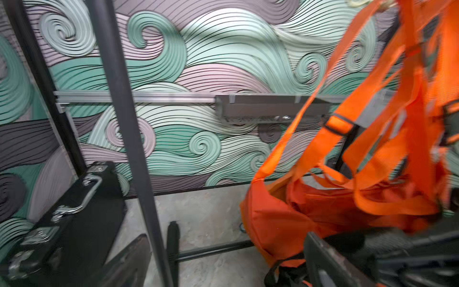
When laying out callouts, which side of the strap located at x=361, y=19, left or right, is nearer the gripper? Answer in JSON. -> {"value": "left"}
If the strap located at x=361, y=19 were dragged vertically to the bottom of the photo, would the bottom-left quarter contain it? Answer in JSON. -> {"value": "no"}
